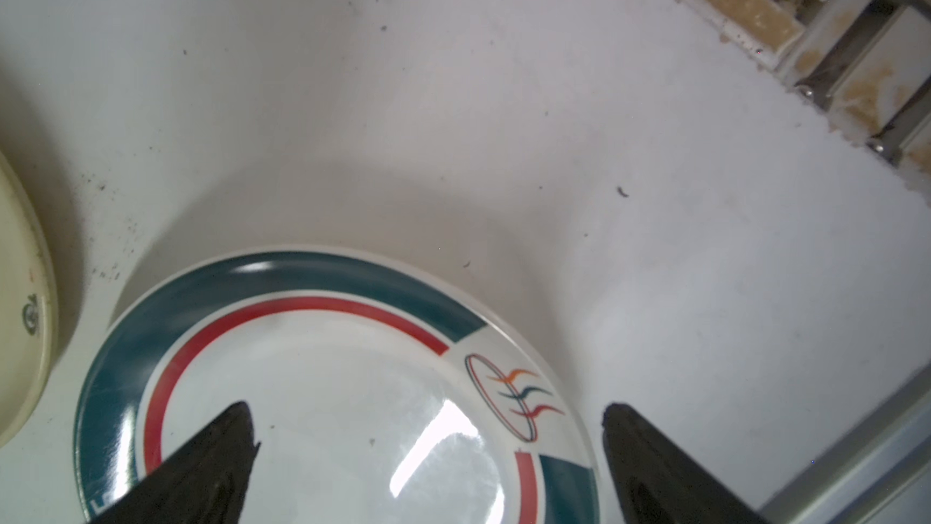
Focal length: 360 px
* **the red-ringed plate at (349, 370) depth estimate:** 128 millimetres.
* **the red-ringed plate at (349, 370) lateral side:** Left.
